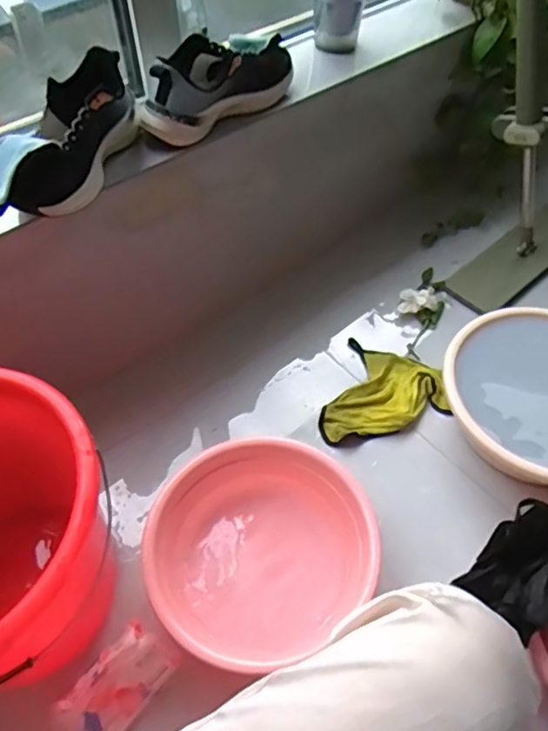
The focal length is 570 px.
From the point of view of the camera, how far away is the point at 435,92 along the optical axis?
1.234 meters

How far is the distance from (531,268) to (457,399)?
18.82 inches

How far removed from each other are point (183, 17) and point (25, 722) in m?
1.537

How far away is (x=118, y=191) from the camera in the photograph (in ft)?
3.488

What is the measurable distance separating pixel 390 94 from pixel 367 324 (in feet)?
2.384

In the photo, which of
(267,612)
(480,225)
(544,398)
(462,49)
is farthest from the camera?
(480,225)

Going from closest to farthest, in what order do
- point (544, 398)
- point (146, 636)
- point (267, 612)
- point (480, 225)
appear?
point (146, 636)
point (267, 612)
point (544, 398)
point (480, 225)

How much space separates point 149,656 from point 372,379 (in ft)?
1.839

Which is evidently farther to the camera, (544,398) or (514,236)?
(514,236)

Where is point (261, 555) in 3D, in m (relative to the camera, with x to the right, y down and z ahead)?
(-0.018, 0.277, 0.828)

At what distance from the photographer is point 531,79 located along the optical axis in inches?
39.17

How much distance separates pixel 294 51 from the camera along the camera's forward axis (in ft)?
3.403

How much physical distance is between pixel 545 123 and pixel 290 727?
106.8 cm

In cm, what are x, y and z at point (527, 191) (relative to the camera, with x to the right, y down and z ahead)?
(51.3, -35.3, 114.8)

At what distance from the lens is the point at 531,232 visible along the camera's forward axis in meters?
1.201

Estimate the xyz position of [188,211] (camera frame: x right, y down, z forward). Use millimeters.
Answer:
(-181, -326, 1200)

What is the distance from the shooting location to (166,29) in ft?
2.999

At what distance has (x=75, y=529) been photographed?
1.822ft

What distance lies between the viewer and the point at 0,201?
699 mm

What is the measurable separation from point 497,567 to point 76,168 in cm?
74.2

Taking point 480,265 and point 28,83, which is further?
point 480,265

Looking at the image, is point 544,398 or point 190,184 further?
point 190,184

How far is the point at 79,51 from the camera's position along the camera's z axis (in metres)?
0.867
